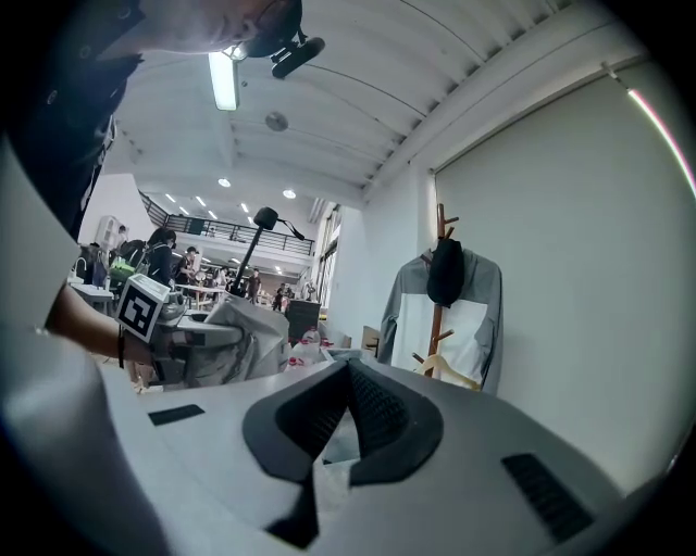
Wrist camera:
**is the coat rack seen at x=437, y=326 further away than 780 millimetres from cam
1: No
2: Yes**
1

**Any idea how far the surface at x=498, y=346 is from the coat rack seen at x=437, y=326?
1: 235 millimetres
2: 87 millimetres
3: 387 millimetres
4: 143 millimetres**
1

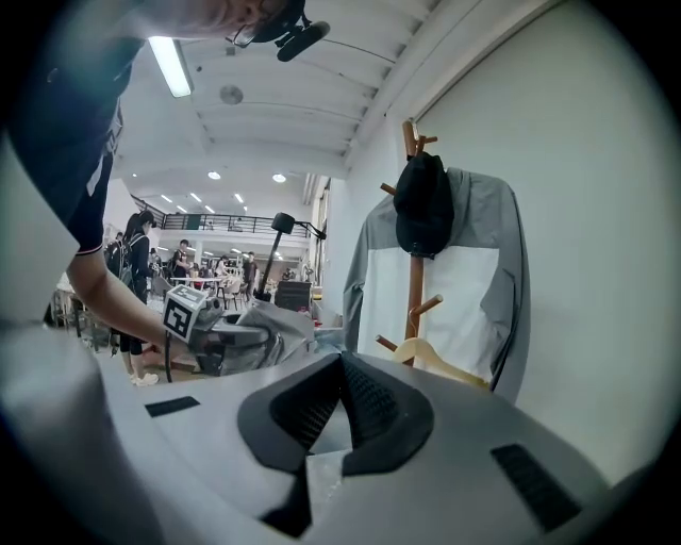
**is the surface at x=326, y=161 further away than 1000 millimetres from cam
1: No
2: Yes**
2

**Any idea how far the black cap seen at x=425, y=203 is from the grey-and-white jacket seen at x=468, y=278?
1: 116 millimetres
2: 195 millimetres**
2

